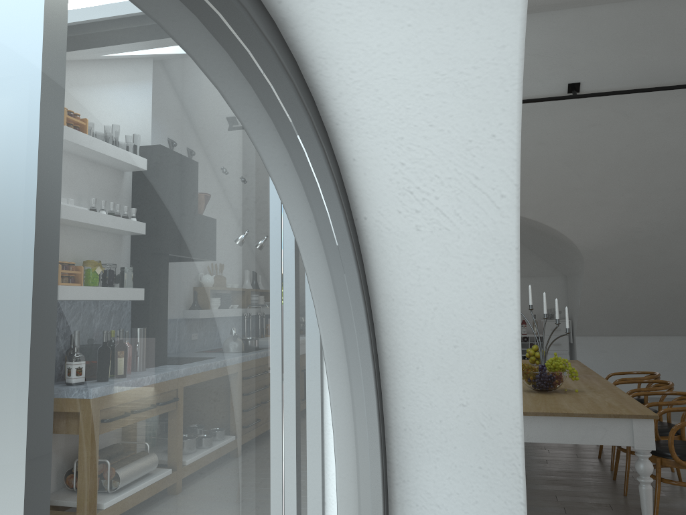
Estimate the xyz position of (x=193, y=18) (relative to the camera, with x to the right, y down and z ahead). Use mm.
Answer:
(-3793, -5623, 15109)

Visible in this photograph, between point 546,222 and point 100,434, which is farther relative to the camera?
point 100,434

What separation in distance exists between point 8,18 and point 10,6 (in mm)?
299

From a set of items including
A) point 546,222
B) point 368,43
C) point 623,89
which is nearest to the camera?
point 368,43

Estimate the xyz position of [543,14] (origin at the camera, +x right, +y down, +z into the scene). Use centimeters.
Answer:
(188, -211, 556)

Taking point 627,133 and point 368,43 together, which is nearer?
point 368,43

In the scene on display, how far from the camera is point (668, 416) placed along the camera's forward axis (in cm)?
477

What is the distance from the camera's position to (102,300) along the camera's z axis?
33.1m

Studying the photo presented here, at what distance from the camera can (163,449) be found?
31.2 metres

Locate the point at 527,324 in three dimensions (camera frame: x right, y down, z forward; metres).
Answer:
(3.15, 1.44, 10.14)

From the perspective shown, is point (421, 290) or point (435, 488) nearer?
point (421, 290)

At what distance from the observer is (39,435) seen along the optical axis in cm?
1524

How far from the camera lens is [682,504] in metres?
4.25

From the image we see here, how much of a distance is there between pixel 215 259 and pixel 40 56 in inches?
715

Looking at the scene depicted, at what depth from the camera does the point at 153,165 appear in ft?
109

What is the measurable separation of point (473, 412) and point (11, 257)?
17.2m

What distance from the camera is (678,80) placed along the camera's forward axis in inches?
231

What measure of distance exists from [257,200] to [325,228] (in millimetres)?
17845

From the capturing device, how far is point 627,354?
906cm

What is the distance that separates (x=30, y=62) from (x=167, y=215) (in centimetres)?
1828

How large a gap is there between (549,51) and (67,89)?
3206cm

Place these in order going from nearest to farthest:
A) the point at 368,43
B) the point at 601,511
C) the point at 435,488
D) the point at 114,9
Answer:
the point at 368,43
the point at 435,488
the point at 601,511
the point at 114,9

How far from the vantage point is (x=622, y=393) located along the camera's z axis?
13.9 ft
